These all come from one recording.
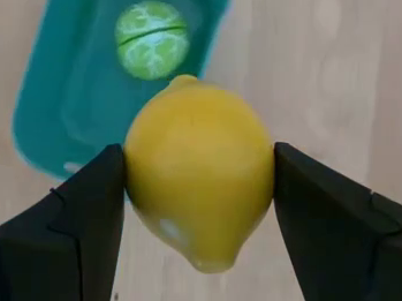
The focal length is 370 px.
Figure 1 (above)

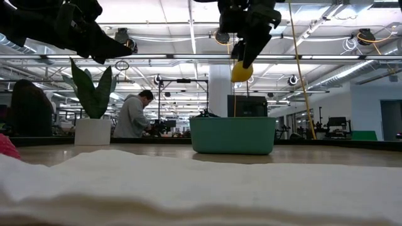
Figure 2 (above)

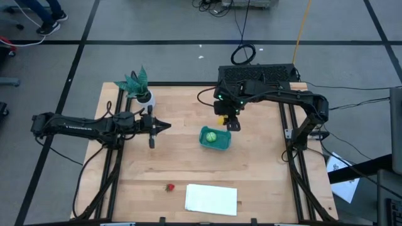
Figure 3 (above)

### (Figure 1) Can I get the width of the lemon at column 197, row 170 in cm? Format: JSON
{"estimate_cm": 4.2}

